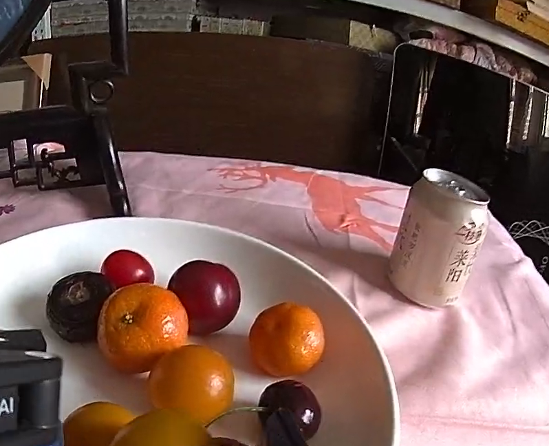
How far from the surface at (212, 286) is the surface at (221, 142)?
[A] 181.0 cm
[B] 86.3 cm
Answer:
B
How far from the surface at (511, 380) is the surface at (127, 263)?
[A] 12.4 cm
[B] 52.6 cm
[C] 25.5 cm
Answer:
C
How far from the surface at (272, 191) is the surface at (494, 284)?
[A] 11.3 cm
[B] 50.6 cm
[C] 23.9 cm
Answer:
C
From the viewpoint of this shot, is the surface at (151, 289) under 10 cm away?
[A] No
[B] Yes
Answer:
A
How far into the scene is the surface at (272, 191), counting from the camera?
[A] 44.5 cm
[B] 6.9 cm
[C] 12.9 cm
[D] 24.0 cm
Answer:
A
